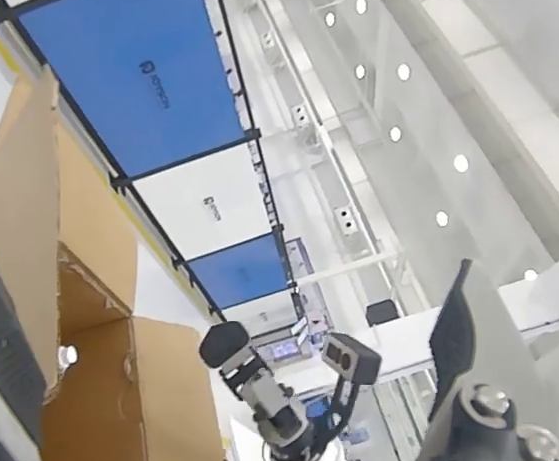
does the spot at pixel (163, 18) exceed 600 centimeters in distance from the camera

no

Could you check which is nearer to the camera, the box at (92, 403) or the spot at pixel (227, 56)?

the box at (92, 403)

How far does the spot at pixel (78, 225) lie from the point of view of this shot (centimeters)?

around 50.1 centimeters

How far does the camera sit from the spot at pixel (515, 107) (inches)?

around 219.9 inches

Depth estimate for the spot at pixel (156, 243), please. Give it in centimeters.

around 413.5 centimeters

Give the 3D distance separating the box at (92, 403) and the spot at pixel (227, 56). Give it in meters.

around 2.646 meters

